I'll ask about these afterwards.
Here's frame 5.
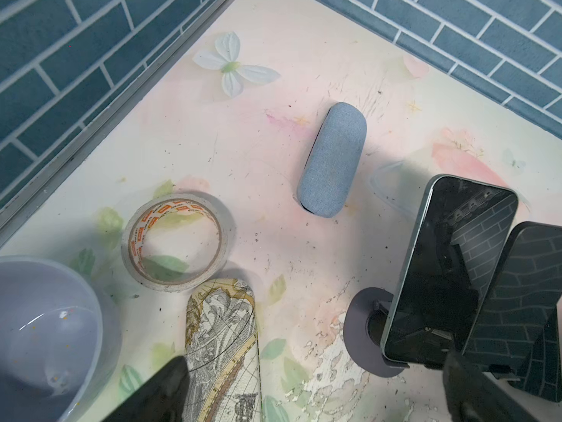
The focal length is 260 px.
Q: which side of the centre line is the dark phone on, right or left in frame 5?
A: Right
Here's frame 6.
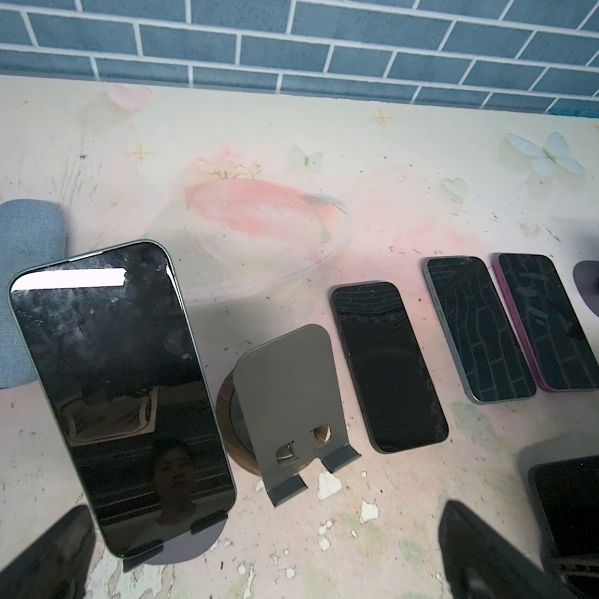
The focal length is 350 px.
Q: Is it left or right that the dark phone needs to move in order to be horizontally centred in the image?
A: Right
